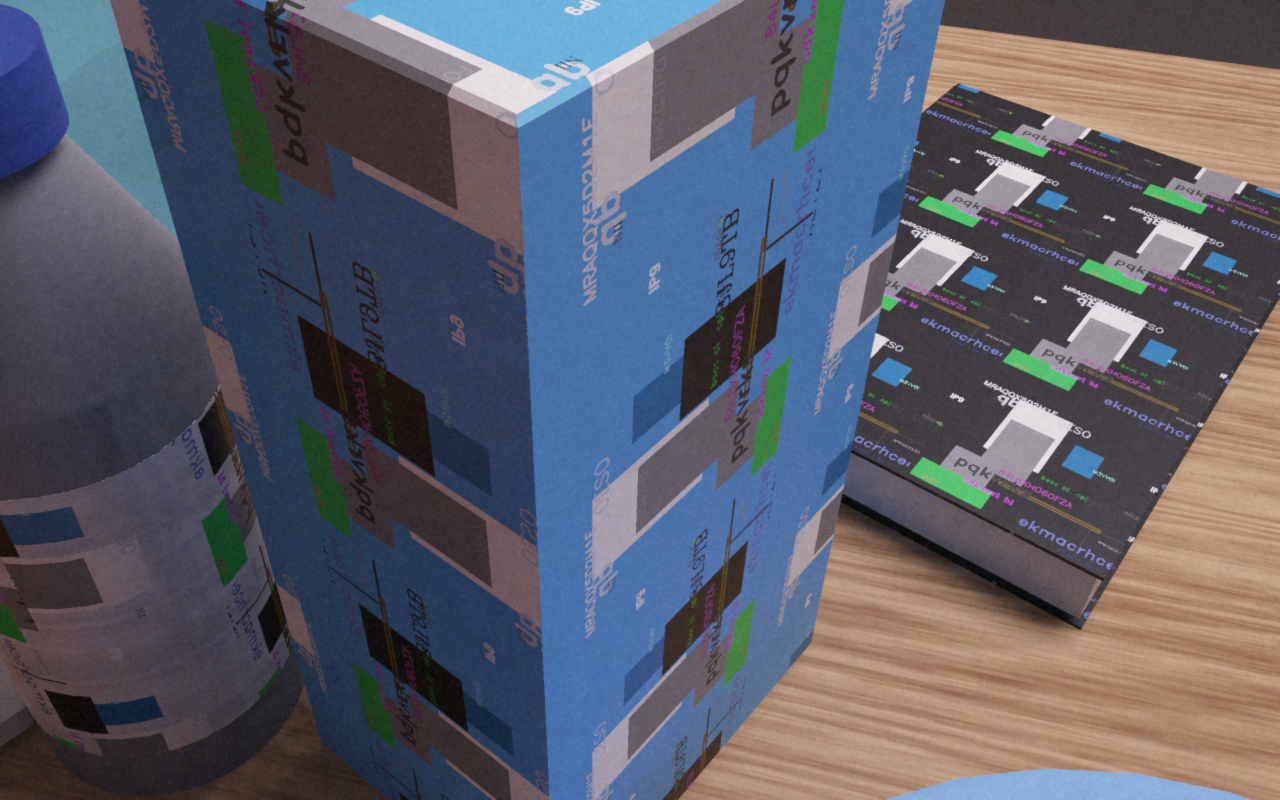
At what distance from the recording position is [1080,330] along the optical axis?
12.89 inches

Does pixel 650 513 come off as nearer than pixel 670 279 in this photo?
No

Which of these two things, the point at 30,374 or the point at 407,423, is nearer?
the point at 407,423

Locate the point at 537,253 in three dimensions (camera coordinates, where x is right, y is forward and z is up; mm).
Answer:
(-10, 117, 14)

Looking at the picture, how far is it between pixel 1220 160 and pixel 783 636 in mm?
289

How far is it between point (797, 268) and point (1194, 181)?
0.271m

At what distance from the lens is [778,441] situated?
195mm

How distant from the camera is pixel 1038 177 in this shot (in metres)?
0.384

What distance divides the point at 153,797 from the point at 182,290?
11.2 cm

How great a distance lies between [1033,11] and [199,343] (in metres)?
2.526

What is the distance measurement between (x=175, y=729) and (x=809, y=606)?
0.129m

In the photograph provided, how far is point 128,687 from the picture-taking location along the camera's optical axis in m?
0.216

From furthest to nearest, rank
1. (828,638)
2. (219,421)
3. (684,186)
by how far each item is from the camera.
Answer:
(828,638), (219,421), (684,186)

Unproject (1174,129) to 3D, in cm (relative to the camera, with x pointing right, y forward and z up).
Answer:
(19.9, 44.7, 10.1)

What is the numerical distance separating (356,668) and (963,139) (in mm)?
281

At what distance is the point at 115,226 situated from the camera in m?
0.179

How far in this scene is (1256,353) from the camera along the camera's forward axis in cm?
35.2

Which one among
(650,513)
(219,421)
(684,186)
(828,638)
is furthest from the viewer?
(828,638)

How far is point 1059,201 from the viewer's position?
374 millimetres

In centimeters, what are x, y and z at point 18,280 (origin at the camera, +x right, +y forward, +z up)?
(-8.7, 16.7, 1.7)

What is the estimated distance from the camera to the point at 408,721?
207mm

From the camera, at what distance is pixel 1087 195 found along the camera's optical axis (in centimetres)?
37.7
